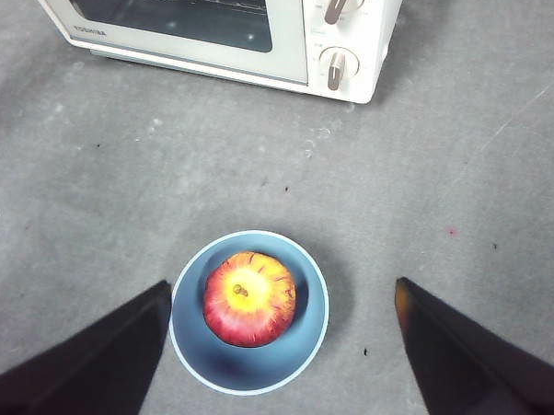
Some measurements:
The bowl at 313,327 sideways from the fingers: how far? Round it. Measured left/right from the fingertips, the bowl at 313,327 sits 2 cm right.
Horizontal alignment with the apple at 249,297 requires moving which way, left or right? To reach the apple at 249,297, the hand has to go left.
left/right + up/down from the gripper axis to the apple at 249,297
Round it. The alignment correction needed for the apple at 249,297 in the gripper's own frame is 3 cm left and 11 cm down.
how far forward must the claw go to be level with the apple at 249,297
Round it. The forward distance from the fingertips along the approach axis to the apple at 249,297 is 15 cm.
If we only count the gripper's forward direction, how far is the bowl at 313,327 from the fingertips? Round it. Only counting the approach direction, the bowl at 313,327 is forward of the fingertip plane by 16 cm.
